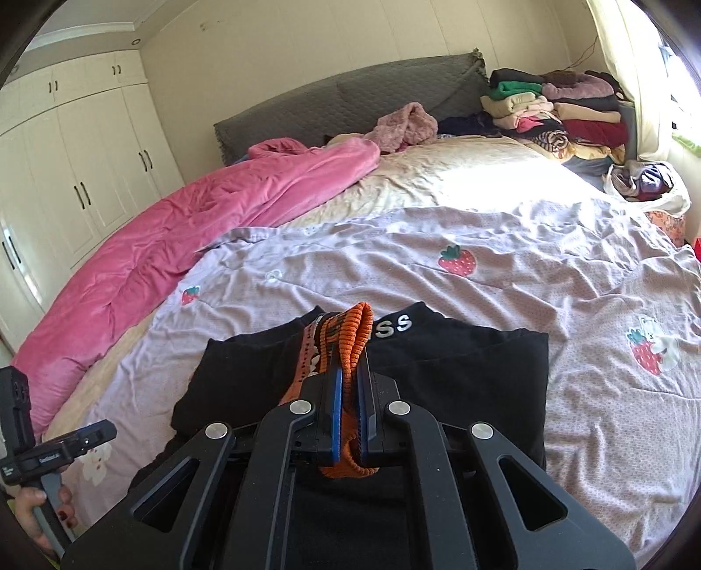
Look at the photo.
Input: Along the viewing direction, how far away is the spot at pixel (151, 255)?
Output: about 693 millimeters
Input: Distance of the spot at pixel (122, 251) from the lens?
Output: about 693 millimeters
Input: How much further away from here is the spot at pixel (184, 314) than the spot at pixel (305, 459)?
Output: about 421 millimeters
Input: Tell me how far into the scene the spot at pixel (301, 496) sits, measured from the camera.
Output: about 172 millimeters
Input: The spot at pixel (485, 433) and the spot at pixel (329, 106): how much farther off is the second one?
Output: about 1546 millimeters
